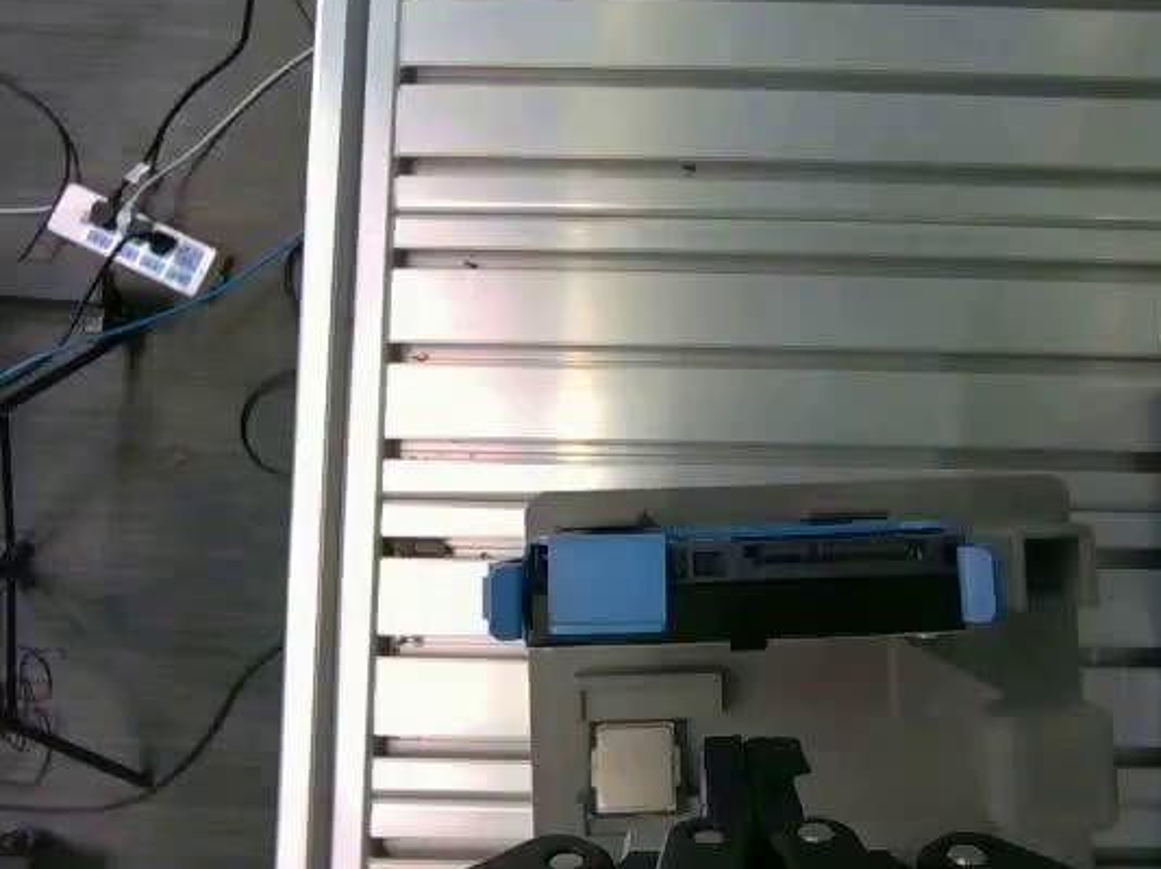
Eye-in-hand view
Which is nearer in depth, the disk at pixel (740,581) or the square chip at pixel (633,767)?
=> The disk
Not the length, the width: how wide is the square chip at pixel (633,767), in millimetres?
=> 33mm
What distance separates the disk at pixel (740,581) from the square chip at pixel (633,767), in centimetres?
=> 16.4cm
